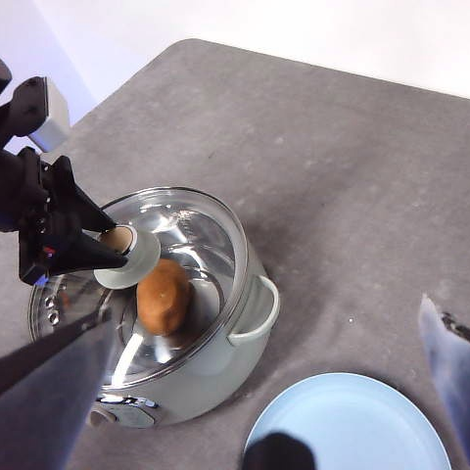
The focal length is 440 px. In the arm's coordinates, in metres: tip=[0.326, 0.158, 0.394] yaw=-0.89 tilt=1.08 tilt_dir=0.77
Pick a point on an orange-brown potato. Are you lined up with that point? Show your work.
Orange-brown potato: pixel (164, 297)
Spot straight below the gripper: below the picture
Offset right in the picture: about -0.159 m
Offset up in the picture: about 0.190 m
Picture right, in the arm's axes = (cos(yaw), sin(yaw)) = (cos(-0.89), sin(-0.89)) = (0.629, -0.777)
Picture up, in the arm's axes = (-sin(yaw), cos(yaw)) = (0.777, 0.629)
Move = offset right * picture right + offset up * picture up = -0.159 * (0.629, -0.777) + 0.190 * (0.777, 0.629) = (0.048, 0.243) m
Target = tip + move = (0.326, 0.158) + (0.048, 0.243) = (0.374, 0.401) m
Length of the move = sqrt(0.048^2 + 0.243^2) = 0.248 m
Lined up (within 0.02 m)? 0.248 >= 0.02, so no
